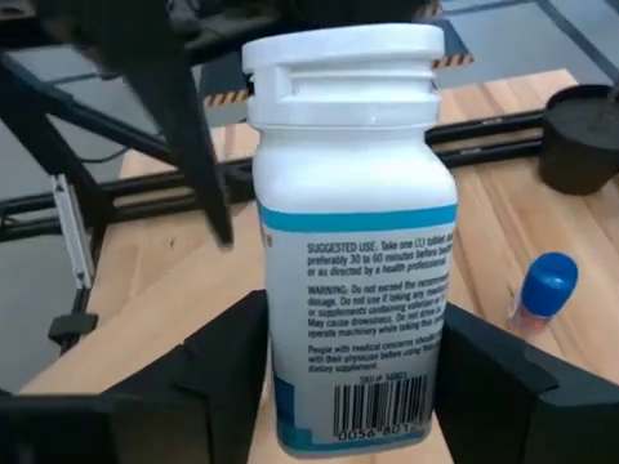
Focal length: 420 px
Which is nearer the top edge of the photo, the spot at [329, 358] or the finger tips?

The finger tips are closer to the top edge than the spot at [329, 358].

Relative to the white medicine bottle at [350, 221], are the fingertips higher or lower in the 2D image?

In the 2D image, the fingertips appear lower than the white medicine bottle at [350, 221].

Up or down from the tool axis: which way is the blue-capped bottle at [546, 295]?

Move down.

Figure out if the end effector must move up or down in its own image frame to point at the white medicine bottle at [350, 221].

Up.

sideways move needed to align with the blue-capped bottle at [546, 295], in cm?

It comes to 20.8 cm to the right.

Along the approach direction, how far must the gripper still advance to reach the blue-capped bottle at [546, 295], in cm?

Estimated 23.9 cm.

